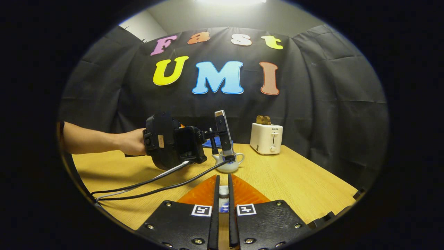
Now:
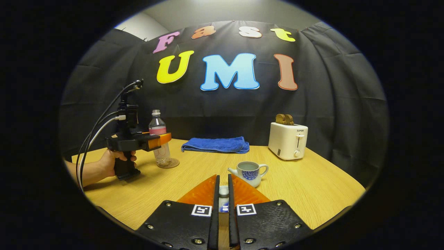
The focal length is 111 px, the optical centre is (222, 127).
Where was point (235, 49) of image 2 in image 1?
[226, 56]
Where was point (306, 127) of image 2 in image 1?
[281, 127]
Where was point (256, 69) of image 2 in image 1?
[242, 76]
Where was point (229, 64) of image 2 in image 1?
[218, 70]
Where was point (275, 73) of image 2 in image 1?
[259, 80]
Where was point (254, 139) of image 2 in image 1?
[237, 137]
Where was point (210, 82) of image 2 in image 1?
[201, 86]
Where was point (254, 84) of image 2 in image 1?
[238, 90]
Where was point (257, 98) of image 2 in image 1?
[241, 102]
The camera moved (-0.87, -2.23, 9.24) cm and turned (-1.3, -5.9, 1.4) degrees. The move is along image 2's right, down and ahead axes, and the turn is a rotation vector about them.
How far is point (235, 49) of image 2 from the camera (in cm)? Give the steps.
Same point in image 1: (226, 56)
Lens distortion: too large to triangulate
Depth by eye: about 57.3 cm
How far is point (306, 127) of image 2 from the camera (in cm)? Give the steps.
Same point in image 1: (281, 127)
Lens distortion: too large to triangulate
Depth by eye: about 36.4 cm
